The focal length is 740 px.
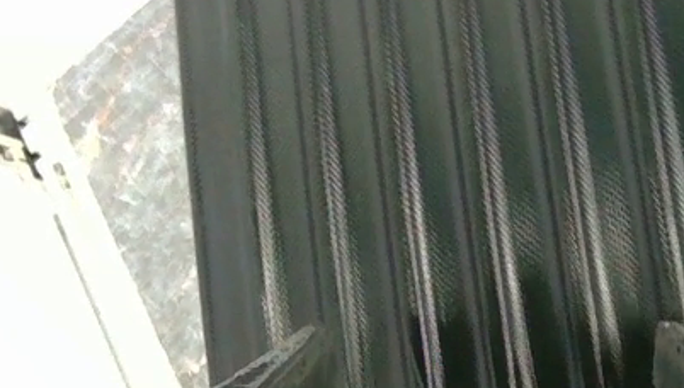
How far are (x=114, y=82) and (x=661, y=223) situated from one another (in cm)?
43.6

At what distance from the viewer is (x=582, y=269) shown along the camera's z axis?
17.6 centimetres

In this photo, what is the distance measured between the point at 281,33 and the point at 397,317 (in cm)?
9.2

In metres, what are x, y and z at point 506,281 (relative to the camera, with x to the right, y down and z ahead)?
(0.042, 0.023, 0.185)

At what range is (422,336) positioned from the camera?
195 millimetres

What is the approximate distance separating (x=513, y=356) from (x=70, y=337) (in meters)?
0.413

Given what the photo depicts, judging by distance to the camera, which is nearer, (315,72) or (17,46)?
(315,72)

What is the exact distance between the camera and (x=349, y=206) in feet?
0.691

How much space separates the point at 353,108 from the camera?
8.50 inches

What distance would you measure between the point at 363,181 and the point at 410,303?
1.47 inches

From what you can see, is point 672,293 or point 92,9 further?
point 92,9

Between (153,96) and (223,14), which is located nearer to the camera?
(223,14)

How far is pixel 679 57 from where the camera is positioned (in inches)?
6.78

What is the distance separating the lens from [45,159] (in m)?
0.560

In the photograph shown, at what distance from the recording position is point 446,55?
0.672 ft

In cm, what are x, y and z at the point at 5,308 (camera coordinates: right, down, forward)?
(-20.5, 7.4, 51.1)

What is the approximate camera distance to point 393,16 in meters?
0.216

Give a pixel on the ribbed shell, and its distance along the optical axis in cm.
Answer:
(657, 128), 17.2 cm
